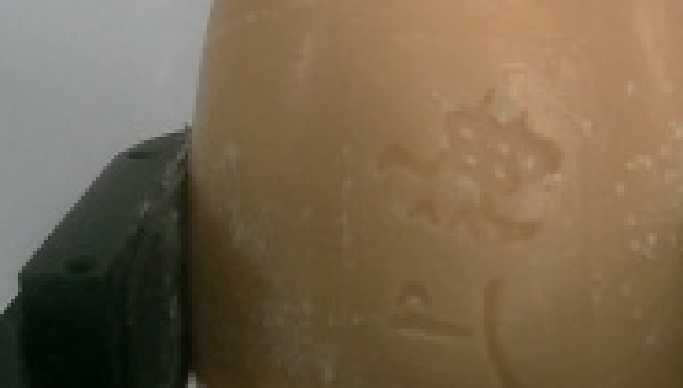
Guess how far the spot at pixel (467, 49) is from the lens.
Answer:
approximately 7.3 cm
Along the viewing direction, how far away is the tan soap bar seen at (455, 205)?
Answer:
approximately 7.4 cm
